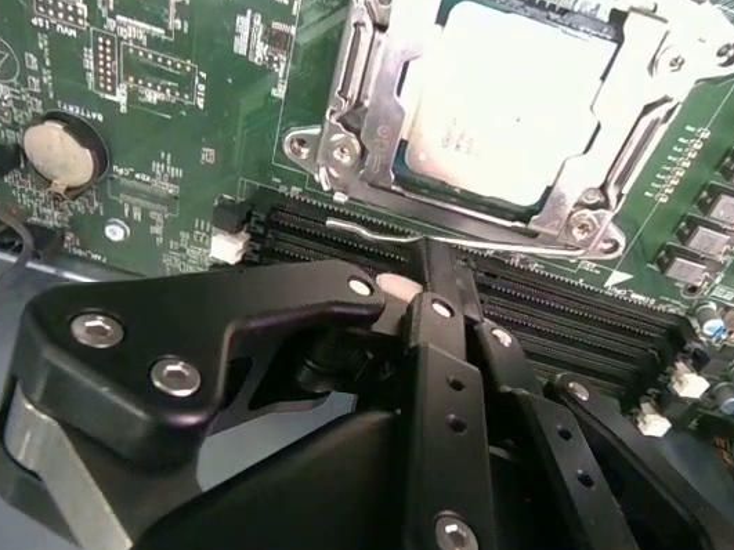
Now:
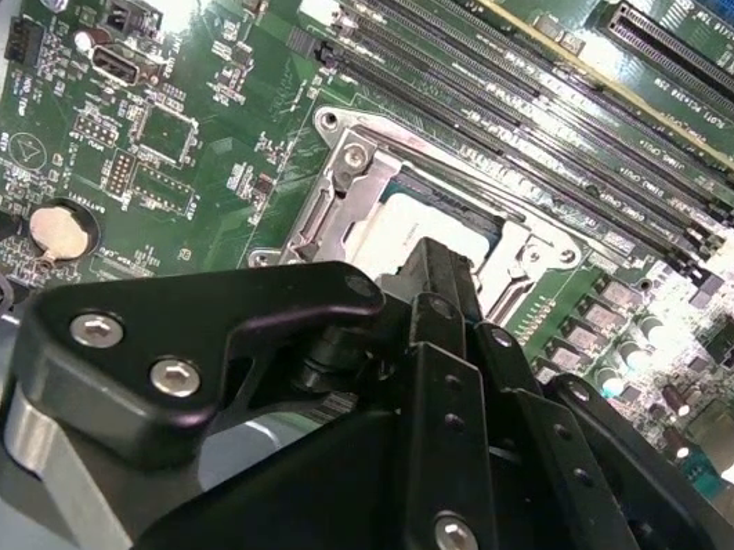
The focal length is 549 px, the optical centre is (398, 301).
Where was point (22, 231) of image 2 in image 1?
[25, 163]
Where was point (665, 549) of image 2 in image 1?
on the gripper
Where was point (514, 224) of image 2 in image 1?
[642, 17]
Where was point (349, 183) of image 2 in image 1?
[389, 5]
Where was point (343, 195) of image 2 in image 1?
[385, 26]
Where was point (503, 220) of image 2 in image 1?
[624, 14]
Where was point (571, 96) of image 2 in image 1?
out of view
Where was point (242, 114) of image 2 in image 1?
out of view
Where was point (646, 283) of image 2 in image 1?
out of view
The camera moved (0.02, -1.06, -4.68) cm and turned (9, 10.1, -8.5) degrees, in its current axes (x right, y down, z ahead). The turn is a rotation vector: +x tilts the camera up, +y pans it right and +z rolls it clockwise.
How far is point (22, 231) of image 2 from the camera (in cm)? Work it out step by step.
In image 1: (25, 163)
Lens distortion: small
Without the rotation = (25, 163) rotated by (-9, -10.1, 8.5) degrees = (-96, 172)
Disparity in x = -96 - 22 = -118 px
Pixels from centre = -96 - 398 = -494 px
Depth = (focal length * move right - pixels from centre * move ahead) / disparity = (549 * 0.02 - (-494) * (-4.68)) / (-118) = (10.98 - 2311.92) / (-118) = -2300.94 / (-118) = 19.5 cm
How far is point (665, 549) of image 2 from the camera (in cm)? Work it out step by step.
In image 1: it moves with the camera, so can't triangulate
Depth: about 9.3 cm
